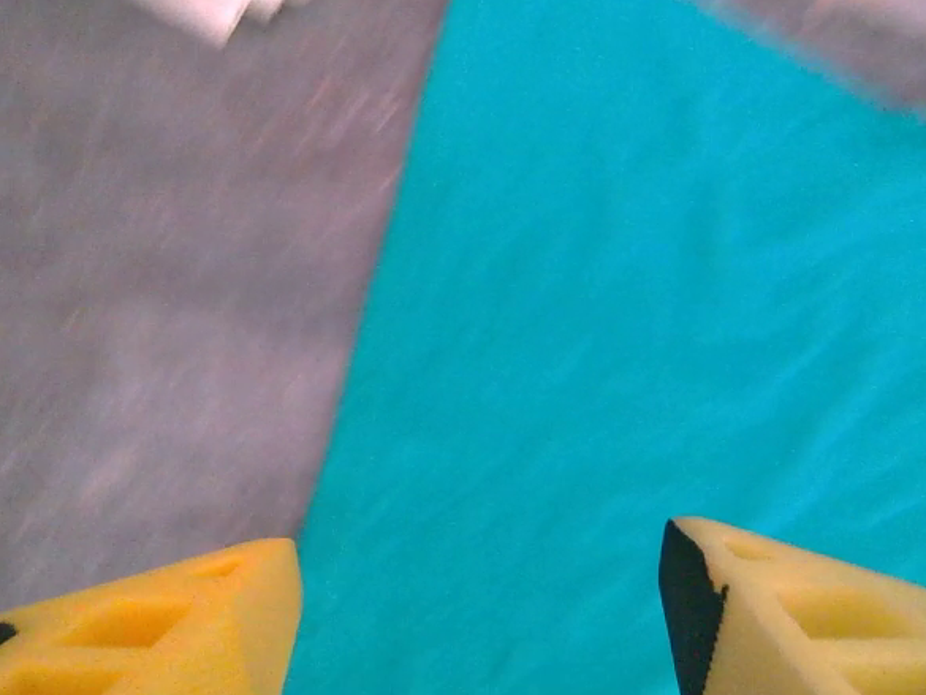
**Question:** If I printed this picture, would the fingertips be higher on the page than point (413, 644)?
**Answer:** yes

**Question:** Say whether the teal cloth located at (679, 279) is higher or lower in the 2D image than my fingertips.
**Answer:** higher

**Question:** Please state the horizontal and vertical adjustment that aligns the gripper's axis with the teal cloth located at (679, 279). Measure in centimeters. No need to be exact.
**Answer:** right 10 cm / down 5 cm

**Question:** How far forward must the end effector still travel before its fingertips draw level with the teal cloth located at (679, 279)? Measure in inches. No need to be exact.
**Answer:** about 9 in

